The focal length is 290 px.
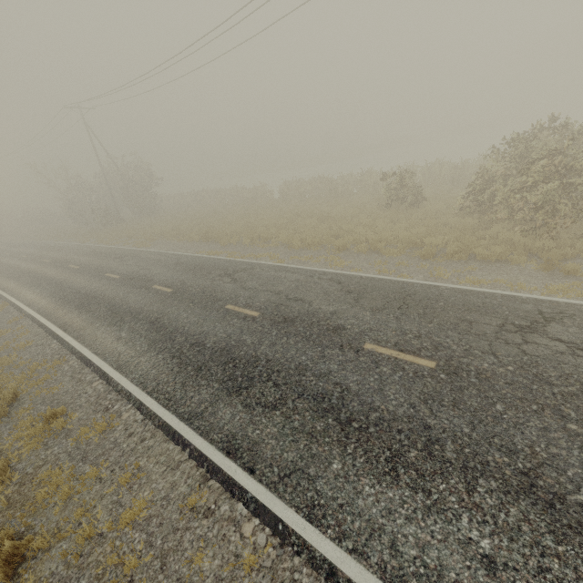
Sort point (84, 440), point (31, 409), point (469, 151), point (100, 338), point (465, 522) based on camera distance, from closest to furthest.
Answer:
1. point (465, 522)
2. point (84, 440)
3. point (31, 409)
4. point (100, 338)
5. point (469, 151)

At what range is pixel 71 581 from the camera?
156 inches

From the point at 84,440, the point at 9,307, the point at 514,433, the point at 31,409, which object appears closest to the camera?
the point at 514,433

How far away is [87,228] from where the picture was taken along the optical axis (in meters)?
33.6

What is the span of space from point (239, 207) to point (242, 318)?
68.3 ft

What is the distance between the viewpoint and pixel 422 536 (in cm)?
353

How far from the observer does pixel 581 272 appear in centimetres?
805

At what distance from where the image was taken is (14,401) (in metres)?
7.71

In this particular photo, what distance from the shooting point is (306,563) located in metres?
3.63

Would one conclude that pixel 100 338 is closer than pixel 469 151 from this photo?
Yes

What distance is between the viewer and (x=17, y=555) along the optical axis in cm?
434

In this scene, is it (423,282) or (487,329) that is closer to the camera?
(487,329)

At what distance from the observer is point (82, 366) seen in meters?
8.59

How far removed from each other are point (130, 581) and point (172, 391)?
10.8 feet

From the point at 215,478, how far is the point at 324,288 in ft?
20.6

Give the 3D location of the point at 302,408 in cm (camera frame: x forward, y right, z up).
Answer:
(550, 21, -221)

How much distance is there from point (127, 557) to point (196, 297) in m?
7.72

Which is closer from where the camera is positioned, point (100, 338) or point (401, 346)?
point (401, 346)

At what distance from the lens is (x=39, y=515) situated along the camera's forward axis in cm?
488

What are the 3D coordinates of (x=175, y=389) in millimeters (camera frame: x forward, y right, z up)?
(6719, -2677, -2257)

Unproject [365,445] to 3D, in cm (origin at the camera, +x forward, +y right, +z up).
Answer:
(463, 118, -245)
